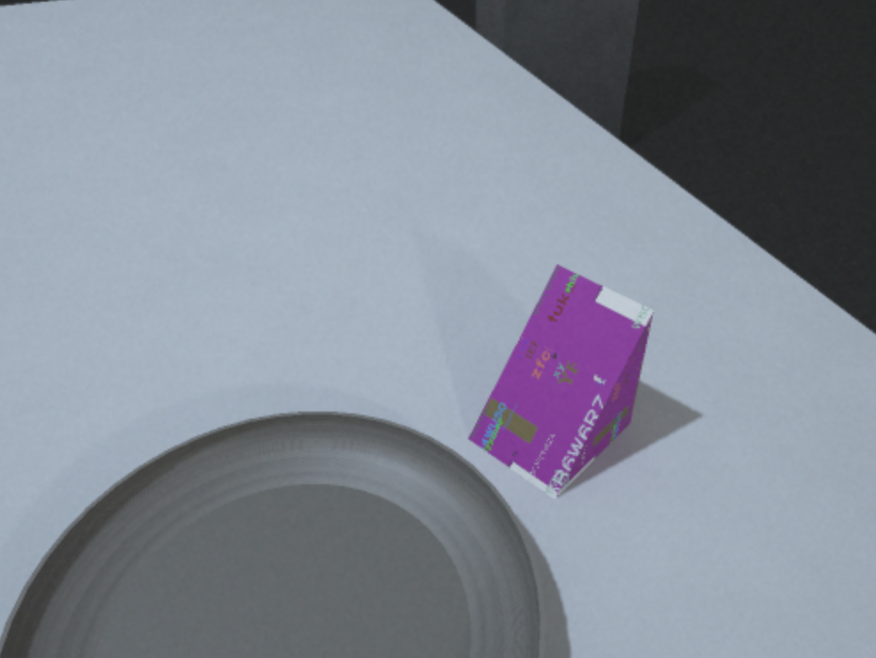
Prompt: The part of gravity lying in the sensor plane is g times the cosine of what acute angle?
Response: ~40°

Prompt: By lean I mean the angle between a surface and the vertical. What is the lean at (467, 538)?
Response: ~68°

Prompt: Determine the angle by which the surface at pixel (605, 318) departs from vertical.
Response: ~41°

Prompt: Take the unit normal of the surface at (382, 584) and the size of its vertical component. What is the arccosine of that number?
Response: ~0°

